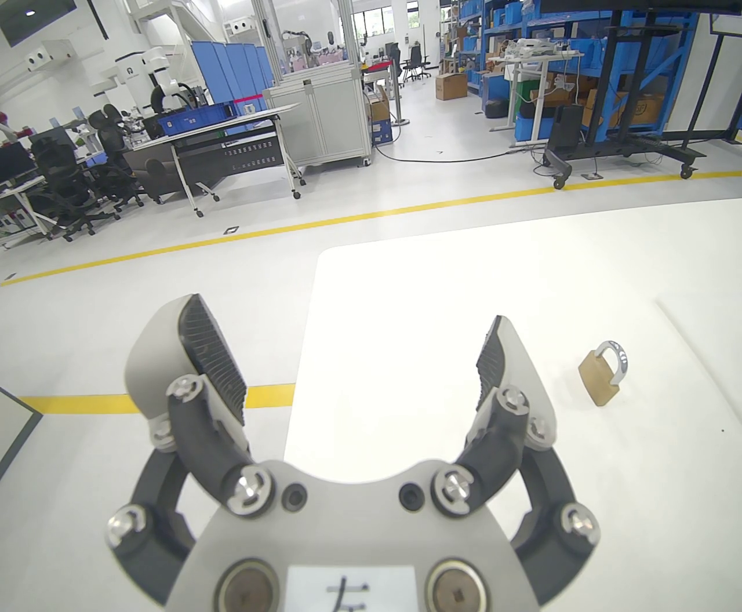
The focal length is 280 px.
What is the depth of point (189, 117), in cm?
235.5
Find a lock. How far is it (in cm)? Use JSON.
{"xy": [603, 377], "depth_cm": 24.8}
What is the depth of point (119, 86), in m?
3.198
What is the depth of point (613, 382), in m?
0.237
